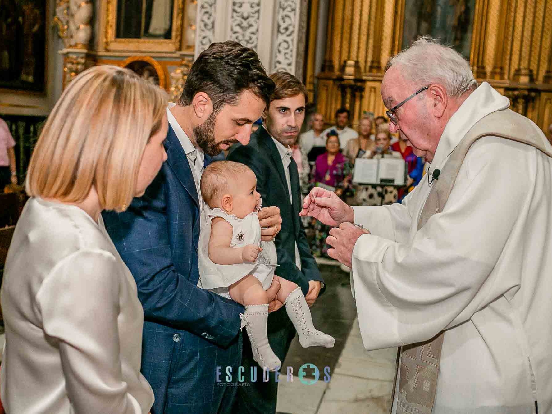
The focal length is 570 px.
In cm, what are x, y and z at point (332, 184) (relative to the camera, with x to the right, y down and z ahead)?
(78, -31, 779)

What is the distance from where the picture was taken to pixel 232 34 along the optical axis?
7.01m

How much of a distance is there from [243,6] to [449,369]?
6.02m

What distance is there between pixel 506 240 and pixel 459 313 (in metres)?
0.26

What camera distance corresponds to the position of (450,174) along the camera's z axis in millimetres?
1819

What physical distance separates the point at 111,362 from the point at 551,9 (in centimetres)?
1112

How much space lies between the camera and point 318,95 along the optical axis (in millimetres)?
11025

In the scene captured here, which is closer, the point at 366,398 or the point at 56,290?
the point at 56,290

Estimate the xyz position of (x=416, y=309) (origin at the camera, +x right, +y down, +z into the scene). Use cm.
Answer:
(43, 31, 174)

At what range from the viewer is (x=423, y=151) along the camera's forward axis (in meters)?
2.11

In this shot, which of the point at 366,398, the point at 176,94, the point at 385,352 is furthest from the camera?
the point at 176,94

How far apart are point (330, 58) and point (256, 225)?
9.41m

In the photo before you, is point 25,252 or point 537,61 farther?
point 537,61

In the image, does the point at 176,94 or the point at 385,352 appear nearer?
the point at 385,352

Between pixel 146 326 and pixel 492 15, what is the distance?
10405 millimetres

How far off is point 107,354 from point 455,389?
1166 mm

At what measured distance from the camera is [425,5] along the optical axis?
10.9m

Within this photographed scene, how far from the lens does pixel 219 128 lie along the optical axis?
2023 mm

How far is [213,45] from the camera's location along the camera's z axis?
2.08 metres

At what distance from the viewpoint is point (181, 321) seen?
174cm

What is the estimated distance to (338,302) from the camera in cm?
574

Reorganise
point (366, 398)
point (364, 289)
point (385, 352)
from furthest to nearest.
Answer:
point (385, 352)
point (366, 398)
point (364, 289)

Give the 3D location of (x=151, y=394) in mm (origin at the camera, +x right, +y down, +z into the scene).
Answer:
(-306, 461, 1390)
